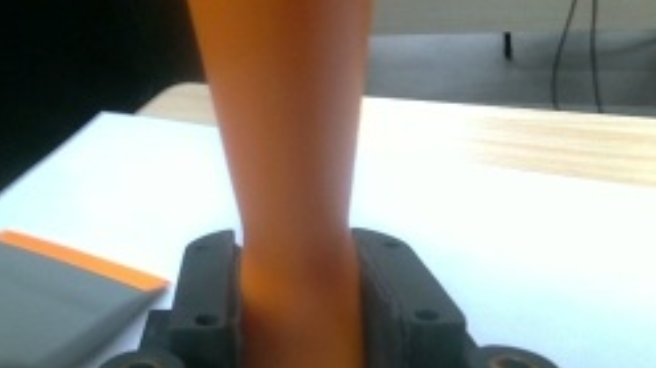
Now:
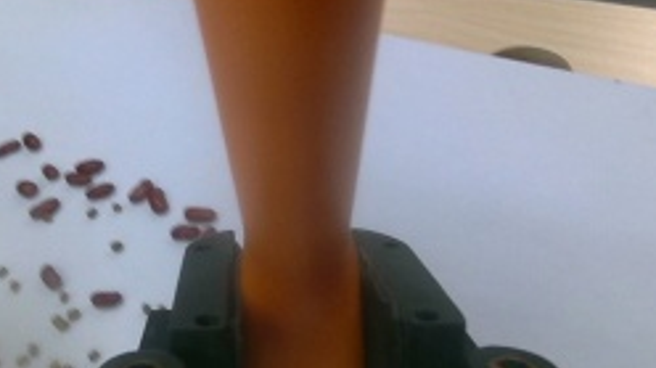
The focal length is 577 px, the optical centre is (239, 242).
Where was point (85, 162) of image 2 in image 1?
hidden
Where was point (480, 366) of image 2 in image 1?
on the gripper
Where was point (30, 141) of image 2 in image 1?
hidden
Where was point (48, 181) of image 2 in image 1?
out of view
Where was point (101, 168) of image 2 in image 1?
hidden
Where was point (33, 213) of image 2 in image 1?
out of view
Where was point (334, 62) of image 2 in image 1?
on the gripper
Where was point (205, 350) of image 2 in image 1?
on the gripper
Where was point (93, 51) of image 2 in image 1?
hidden
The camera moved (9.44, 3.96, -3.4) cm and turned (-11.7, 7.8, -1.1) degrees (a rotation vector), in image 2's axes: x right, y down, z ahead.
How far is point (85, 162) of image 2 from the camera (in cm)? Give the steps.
Same point in image 1: hidden, so can't triangulate
Estimated depth ≈ 31.8 cm
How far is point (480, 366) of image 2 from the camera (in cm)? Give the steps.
Same point in image 1: it moves with the camera, so can't triangulate
Estimated depth ≈ 6.9 cm
